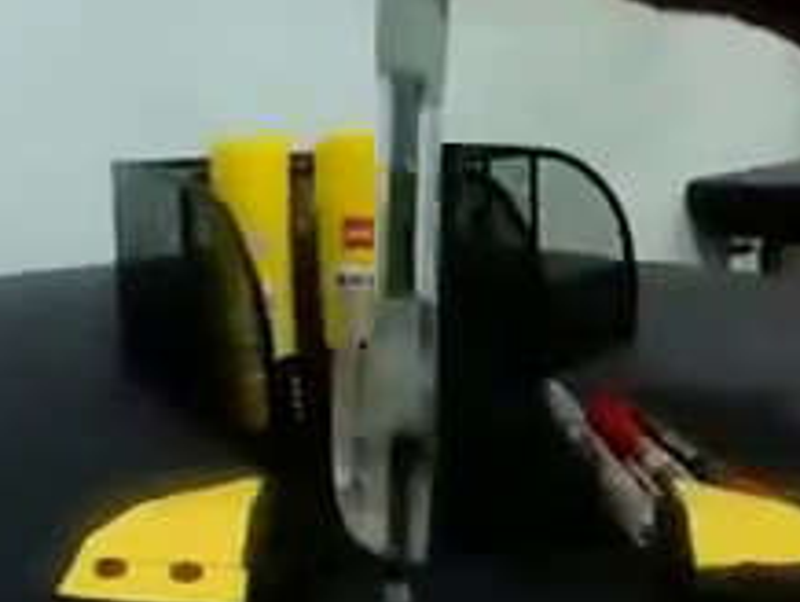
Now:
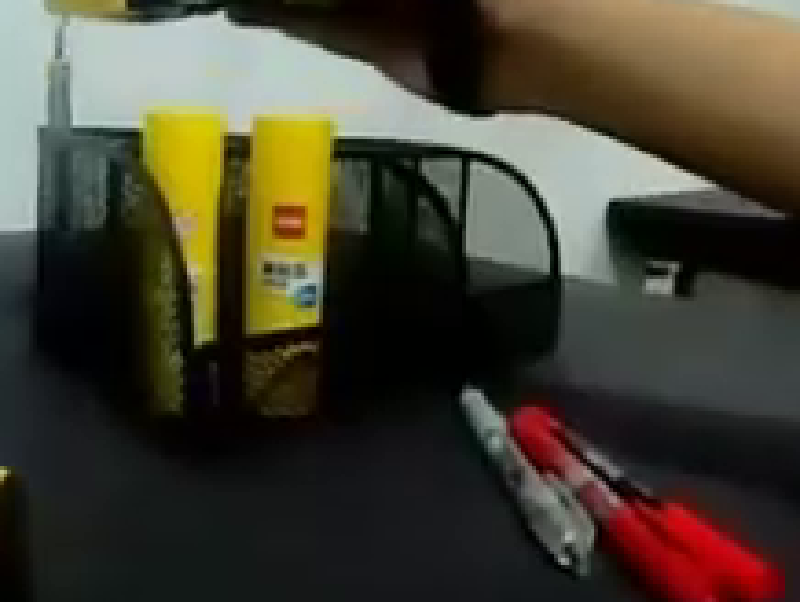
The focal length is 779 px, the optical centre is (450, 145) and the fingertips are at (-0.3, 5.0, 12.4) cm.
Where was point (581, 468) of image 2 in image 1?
[658, 450]
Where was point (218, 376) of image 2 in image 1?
[300, 388]
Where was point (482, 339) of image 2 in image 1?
[560, 330]
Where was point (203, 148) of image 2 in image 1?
[269, 169]
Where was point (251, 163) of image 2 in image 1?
[316, 180]
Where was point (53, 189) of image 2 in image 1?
[129, 220]
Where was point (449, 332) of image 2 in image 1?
[525, 326]
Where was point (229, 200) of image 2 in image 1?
[299, 217]
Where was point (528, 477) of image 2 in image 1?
[607, 462]
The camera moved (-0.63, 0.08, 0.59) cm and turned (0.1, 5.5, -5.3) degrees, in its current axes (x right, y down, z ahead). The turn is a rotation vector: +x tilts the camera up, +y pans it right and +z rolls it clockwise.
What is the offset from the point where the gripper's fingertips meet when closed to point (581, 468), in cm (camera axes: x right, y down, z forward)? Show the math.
Match in image 1: (658, 450)
Lens distortion: too large to triangulate
Depth by eye ~ 23.2 cm
Right of the camera ~ 4.2 cm
Down from the camera ~ 10.3 cm
Offset = (right, down, depth) - fingertips = (4.2, 10.3, 23.2) - (-0.3, 5.0, 12.4) = (4.5, 5.3, 10.8) cm
Would closing now pinch that exact spot? no
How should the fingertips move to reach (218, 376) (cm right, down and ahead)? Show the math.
Match in image 1: (300, 388)
Lens distortion: too large to triangulate
Depth by eye ~ 25.5 cm
Right of the camera ~ -8.1 cm
Down from the camera ~ 8.0 cm
Offset = (right, down, depth) - fingertips = (-8.1, 8.0, 25.5) - (-0.3, 5.0, 12.4) = (-7.8, 3.0, 13.1) cm
Would closing now pinch that exact spot? no
